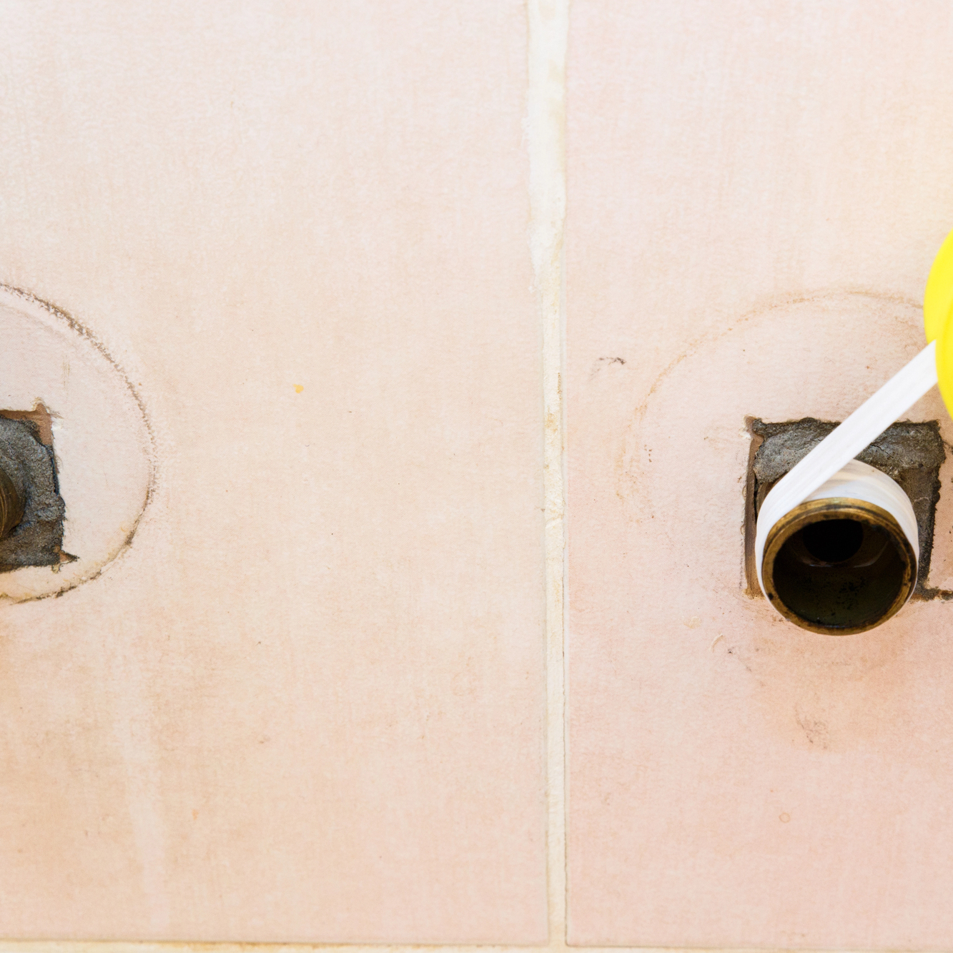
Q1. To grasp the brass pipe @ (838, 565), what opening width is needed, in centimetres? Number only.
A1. 2.1

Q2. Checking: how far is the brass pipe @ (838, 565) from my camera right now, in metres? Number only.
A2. 0.157

